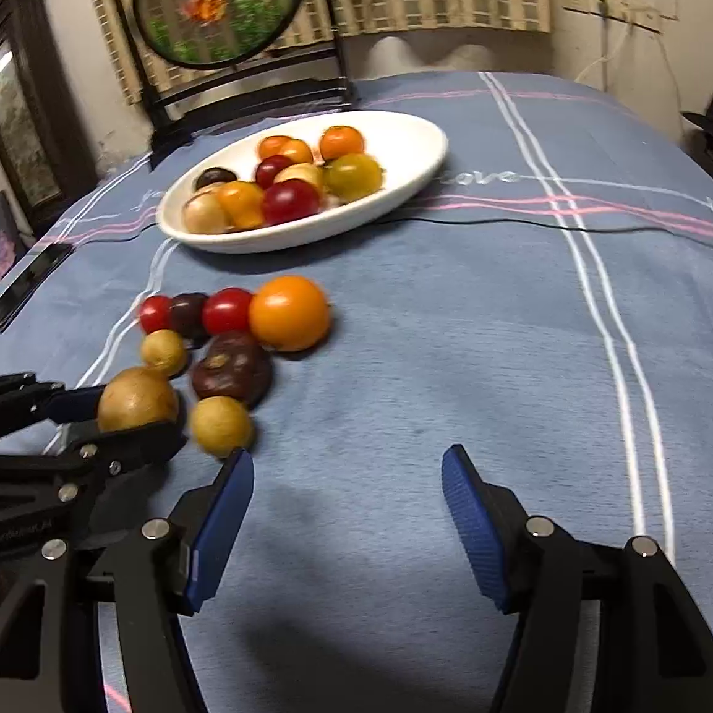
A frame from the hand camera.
[request] Suppose someone insists the small orange fruit located at 287,311 is not closer to the camera than the dark red fruit located at 270,166. Are they right or wrong?
[reply] wrong
[request] If objects in the photo were listed from top to bottom, which of the dark red fruit located at 270,166 or the small orange fruit located at 287,311 would come later?
[reply] the small orange fruit
[request] Suppose the dark red fruit located at 270,166 and the small orange fruit located at 287,311 were shifted, keeping their distances from the camera, so it looked straight through both. Which would be in front, the small orange fruit located at 287,311 or the dark red fruit located at 270,166?
[reply] the small orange fruit
